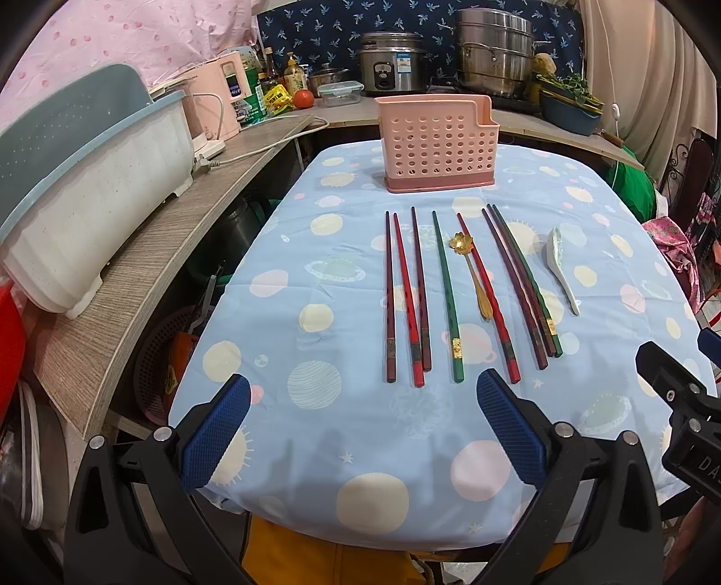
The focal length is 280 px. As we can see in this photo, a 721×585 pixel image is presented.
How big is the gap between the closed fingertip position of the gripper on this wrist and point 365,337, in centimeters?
12.1

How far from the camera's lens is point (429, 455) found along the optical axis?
0.176m

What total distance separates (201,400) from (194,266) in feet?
1.535

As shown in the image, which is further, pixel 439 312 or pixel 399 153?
pixel 399 153

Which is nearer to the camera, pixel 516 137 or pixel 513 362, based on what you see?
pixel 513 362

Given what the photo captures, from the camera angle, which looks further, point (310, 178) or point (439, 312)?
point (310, 178)

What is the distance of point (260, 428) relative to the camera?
203 millimetres

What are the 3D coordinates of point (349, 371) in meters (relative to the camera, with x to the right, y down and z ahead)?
(-0.010, 0.069, 0.232)

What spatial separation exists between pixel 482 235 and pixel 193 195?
0.444 metres

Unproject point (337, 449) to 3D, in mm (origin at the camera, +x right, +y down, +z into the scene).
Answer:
(-18, 121, 188)

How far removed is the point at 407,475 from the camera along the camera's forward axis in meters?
0.168

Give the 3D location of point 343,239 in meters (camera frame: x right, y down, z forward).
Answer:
(-0.023, -0.066, 0.348)

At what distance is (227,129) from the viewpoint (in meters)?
0.581

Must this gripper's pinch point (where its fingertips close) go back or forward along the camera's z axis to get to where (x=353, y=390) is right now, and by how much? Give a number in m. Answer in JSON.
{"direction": "forward", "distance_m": 0.089}

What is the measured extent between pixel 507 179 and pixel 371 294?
344 millimetres

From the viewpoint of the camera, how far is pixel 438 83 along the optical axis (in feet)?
3.162

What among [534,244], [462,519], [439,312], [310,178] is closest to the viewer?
[462,519]

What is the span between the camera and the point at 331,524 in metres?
0.148

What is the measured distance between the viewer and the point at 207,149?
0.481 metres

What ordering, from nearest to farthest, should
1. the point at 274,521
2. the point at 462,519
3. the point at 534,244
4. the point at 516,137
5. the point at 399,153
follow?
the point at 462,519 → the point at 274,521 → the point at 534,244 → the point at 399,153 → the point at 516,137

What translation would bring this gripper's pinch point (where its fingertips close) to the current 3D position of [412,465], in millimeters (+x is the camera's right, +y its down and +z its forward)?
(38, 94, 42)

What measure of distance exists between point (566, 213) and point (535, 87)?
74.3 cm

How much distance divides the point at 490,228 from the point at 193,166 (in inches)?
20.16

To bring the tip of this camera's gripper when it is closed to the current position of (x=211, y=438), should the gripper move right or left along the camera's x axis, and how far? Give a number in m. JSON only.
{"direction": "left", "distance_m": 0.050}

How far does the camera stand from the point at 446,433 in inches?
7.30

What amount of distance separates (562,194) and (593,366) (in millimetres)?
332

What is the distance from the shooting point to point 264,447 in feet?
0.629
